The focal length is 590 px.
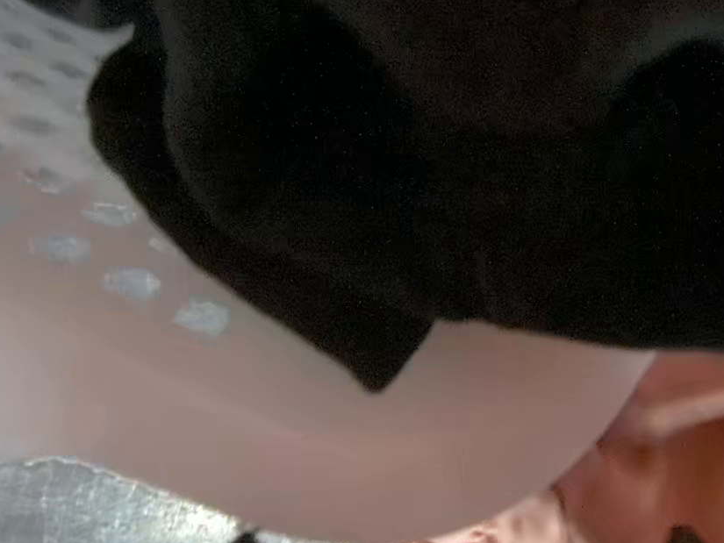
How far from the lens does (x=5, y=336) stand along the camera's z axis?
0.075 metres

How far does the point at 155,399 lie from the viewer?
0.077m

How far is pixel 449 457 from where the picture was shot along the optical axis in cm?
8.0

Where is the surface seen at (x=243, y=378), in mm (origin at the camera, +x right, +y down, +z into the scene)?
(-14, 12, 80)

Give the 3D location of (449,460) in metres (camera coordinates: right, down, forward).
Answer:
(0.012, 0.023, 0.080)

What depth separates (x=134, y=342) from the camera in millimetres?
78

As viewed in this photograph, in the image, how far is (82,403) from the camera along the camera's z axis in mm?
77

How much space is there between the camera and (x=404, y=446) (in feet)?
0.263

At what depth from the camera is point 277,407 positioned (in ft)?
0.261

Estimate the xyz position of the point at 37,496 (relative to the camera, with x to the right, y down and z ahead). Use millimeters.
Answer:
(-91, 60, 195)

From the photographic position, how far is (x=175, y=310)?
84 millimetres

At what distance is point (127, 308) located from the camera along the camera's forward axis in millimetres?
81

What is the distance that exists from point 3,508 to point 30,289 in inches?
5.77
